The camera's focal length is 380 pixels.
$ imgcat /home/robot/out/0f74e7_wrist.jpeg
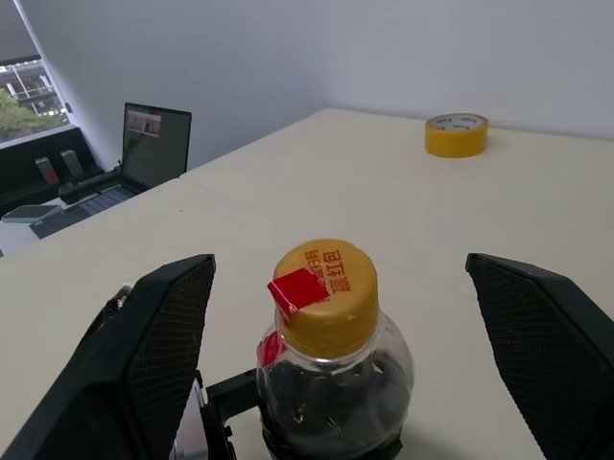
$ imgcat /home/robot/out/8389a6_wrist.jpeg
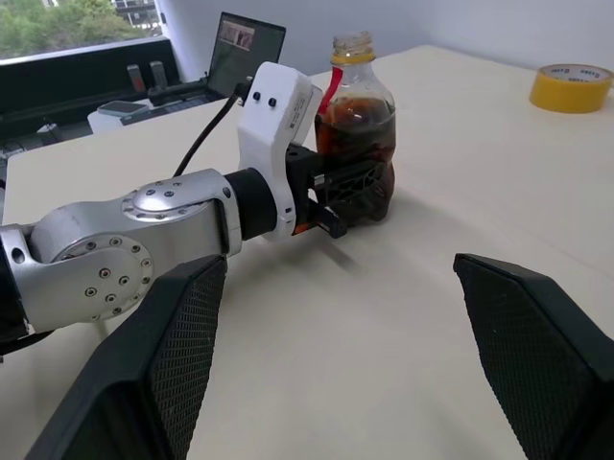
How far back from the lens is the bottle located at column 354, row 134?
10.8 in
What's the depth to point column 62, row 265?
7.1 in
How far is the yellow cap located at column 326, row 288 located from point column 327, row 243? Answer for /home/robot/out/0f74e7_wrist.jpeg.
0.7 in
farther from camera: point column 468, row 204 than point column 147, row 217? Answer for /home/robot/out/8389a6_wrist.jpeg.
yes
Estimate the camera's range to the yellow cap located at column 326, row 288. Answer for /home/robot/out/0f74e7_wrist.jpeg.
4.1 in
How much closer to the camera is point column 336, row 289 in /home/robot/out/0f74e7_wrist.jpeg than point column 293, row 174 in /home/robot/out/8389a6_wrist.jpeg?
5.9 in
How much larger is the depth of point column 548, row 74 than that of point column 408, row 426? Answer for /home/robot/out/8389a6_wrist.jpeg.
11.6 in
